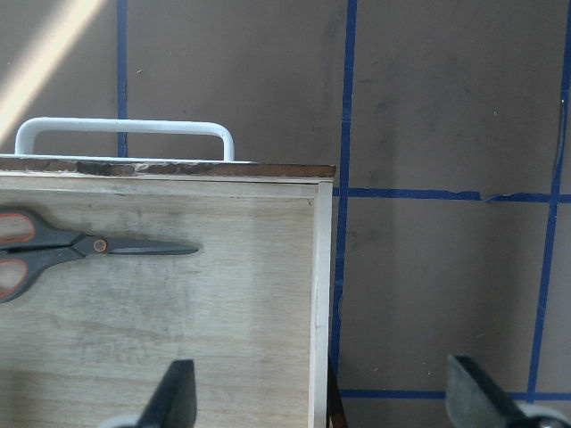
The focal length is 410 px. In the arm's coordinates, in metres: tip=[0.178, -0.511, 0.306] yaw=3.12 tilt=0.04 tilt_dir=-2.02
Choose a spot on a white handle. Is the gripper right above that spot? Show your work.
White handle: pixel (37, 125)
Spot straight below the gripper: (299, 268)
Error right in the image: about -0.197 m
Error up in the image: about 0.122 m
Image right, in the arm's axes = (cos(yaw), sin(yaw)) = (cos(3.12), sin(3.12)) = (-1.000, 0.022)
Image up, in the arm's axes = (-sin(yaw), cos(yaw)) = (-0.022, -1.000)
Move = error right * image right + error up * image up = -0.197 * (-1.000, 0.022) + 0.122 * (-0.022, -1.000) = (0.194, -0.126) m
Goal = tip + move = (0.178, -0.511) + (0.194, -0.126) = (0.372, -0.637) m
Length of the move = sqrt(0.194^2 + (-0.126)^2) = 0.231 m
Lined up (within 0.02 m)? 0.231 >= 0.02, so no
